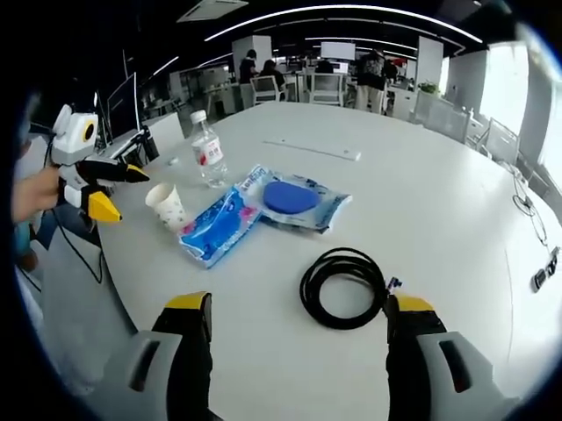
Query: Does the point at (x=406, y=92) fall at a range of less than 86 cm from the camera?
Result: No
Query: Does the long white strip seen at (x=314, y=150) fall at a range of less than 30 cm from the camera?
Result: No
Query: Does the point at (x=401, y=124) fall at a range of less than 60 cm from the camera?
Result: No
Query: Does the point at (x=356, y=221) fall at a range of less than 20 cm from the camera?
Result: No
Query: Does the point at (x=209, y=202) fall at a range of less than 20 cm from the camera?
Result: No
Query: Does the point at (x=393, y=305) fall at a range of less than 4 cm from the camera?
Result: No
